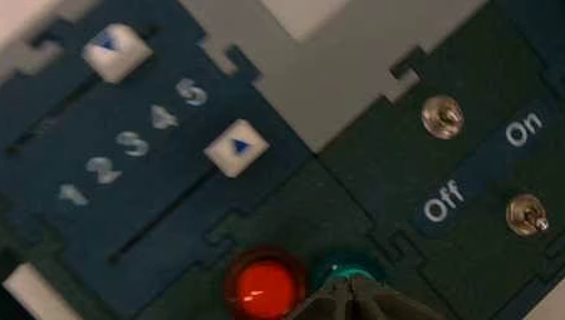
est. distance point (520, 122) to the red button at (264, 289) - 12.5 centimeters
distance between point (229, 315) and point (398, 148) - 9.5 centimeters
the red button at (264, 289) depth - 20.3 centimeters
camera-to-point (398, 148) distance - 21.9 centimeters
